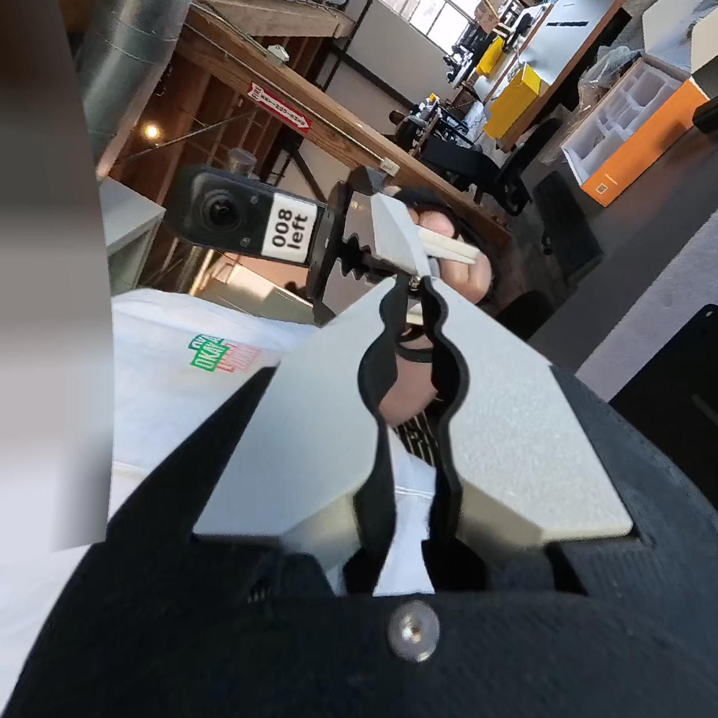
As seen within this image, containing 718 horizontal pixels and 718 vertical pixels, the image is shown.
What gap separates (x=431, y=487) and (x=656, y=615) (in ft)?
0.960

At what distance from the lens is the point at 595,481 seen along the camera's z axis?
0.225ft

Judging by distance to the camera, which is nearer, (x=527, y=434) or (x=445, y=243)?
(x=527, y=434)

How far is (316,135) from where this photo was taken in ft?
10.267

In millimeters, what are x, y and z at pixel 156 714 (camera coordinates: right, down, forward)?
(-19, 34, 51)

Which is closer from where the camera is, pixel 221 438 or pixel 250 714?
pixel 250 714

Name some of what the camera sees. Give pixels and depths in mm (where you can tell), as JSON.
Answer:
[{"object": "orange box", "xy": [639, 135], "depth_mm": 861}, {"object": "small metal screw", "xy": [414, 282]}]

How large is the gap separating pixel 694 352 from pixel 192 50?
3626 mm

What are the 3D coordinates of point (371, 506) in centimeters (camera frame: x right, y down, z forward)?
(0.3, 2.3, 7.4)

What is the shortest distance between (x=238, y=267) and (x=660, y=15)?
11.700 feet

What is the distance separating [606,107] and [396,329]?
4.354 ft

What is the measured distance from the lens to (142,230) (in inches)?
144.36

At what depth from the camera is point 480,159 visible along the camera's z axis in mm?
2613

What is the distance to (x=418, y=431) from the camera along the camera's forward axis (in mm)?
435

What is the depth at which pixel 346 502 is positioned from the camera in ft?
0.235

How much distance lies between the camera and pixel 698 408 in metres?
0.180

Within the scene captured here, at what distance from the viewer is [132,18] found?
2156 mm

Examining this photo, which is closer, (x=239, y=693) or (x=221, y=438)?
(x=239, y=693)
